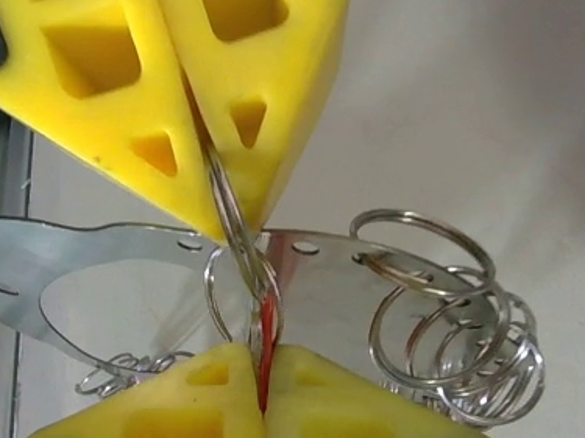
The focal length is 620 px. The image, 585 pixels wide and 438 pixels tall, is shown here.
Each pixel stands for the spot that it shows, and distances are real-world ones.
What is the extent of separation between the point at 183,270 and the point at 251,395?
197 millimetres

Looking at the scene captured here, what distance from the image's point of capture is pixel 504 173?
28.9cm

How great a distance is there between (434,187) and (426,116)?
0.042 meters

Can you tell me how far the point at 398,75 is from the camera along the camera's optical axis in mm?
320

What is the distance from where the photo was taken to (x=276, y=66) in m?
0.075

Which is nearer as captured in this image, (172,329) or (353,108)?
(172,329)

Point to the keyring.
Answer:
(244, 243)

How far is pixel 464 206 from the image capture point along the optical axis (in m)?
0.281

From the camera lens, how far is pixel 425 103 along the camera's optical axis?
310 mm

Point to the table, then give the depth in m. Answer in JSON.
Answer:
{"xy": [570, 95], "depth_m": 0.310}

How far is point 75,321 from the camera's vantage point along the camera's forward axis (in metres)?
0.261

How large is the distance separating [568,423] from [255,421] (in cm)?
20.3

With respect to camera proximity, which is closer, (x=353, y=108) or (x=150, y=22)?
(x=150, y=22)

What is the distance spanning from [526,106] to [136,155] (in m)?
0.272

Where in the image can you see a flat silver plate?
(55, 284)

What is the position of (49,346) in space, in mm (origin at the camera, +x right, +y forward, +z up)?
(-102, 256, -53)

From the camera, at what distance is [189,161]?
0.076m

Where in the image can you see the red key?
[267,334]

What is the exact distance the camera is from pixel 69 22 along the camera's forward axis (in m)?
0.072

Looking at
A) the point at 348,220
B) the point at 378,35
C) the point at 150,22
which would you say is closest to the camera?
the point at 150,22

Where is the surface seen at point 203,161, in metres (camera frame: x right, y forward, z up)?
(-0.011, 0.076, 0.007)
